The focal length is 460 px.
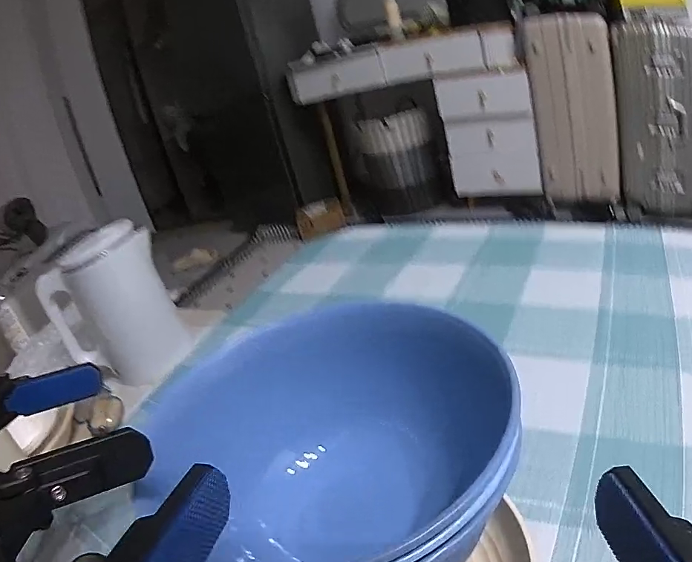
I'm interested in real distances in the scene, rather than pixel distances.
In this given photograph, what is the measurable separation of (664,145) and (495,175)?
74.7 cm

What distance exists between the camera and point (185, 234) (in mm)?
3092

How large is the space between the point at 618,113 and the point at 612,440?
1.686m

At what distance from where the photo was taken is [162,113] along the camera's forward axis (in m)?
2.716

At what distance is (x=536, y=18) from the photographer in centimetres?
143.8

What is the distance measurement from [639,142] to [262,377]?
5.856 ft

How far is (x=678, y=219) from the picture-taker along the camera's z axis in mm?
1490

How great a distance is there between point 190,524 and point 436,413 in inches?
6.95

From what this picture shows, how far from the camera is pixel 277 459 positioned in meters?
0.259

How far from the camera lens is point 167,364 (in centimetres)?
71.8

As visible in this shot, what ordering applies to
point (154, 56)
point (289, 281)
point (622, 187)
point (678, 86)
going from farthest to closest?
point (154, 56)
point (622, 187)
point (678, 86)
point (289, 281)

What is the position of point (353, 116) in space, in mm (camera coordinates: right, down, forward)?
(20, -849, 2238)

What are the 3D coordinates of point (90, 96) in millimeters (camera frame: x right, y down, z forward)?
(-1942, -1423, 2834)

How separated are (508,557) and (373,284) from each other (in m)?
0.405

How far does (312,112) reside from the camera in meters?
2.389

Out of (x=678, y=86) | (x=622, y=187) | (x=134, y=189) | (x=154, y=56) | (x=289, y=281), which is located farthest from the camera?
(x=134, y=189)

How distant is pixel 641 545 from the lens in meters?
0.067

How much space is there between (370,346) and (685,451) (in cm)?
23.6

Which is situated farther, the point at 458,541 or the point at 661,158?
the point at 661,158

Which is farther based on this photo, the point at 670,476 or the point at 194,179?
the point at 194,179

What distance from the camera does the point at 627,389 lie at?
12.02 inches

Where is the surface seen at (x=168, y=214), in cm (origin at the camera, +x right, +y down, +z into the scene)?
(-134.3, -52.8, 324.3)

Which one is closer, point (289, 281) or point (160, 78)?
point (289, 281)
